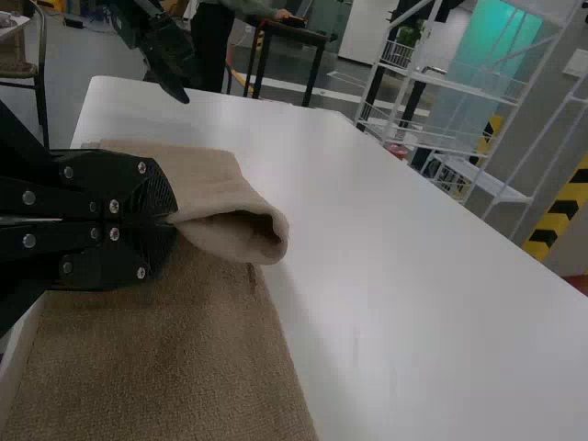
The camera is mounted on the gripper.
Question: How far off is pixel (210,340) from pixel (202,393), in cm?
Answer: ~3.9 centimetres

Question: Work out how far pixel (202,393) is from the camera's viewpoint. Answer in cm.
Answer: ~21.1 centimetres

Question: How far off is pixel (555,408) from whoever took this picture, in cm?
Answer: ~29.1 centimetres

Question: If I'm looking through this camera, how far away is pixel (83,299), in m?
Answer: ~0.248 metres

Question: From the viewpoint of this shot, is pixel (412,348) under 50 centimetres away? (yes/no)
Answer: yes

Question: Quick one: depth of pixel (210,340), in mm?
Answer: ~243 millimetres

